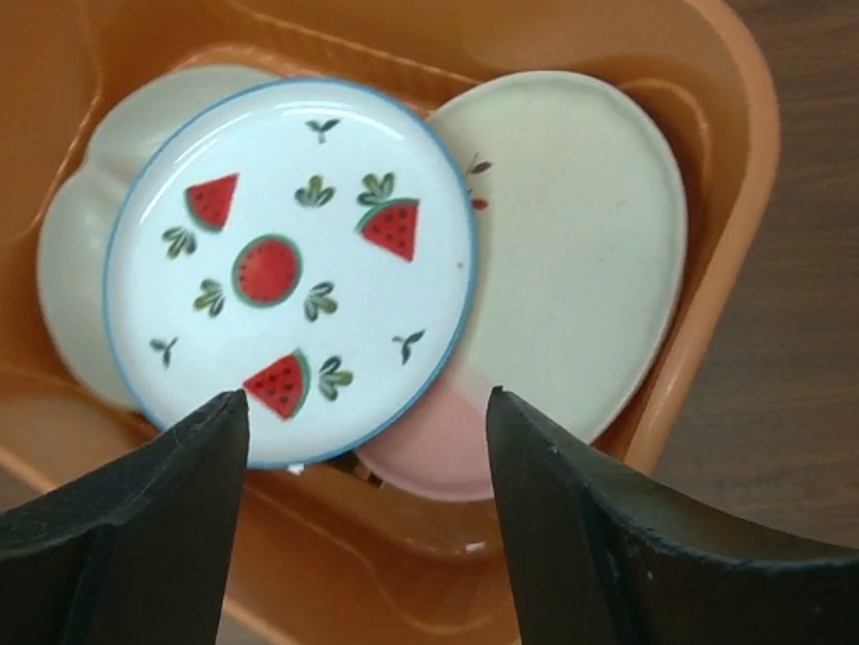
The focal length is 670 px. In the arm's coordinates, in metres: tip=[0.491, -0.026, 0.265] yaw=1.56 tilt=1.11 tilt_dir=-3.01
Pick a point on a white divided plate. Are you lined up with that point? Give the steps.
White divided plate: at (81, 213)
Where the gripper would land if lowered straight down: (464, 436)
Error right in the image ≈ -0.244 m
Error up in the image ≈ 0.143 m
Image right, in the arm's axes = (cos(yaw), sin(yaw)) = (cos(1.56), sin(1.56)) = (0.011, 1.000)
Image up, in the arm's axes = (-sin(yaw), cos(yaw)) = (-1.000, 0.011)
Move = error right * image right + error up * image up = -0.244 * (0.011, 1.000) + 0.143 * (-1.000, 0.011) = (-0.146, -0.242) m
Goal = tip + move = (0.491, -0.026) + (-0.146, -0.242) = (0.345, -0.268) m
Distance to move = sqrt((-0.146)^2 + (-0.242)^2) = 0.283 m
Lined up (within 0.02 m)? 0.283 >= 0.02, so no
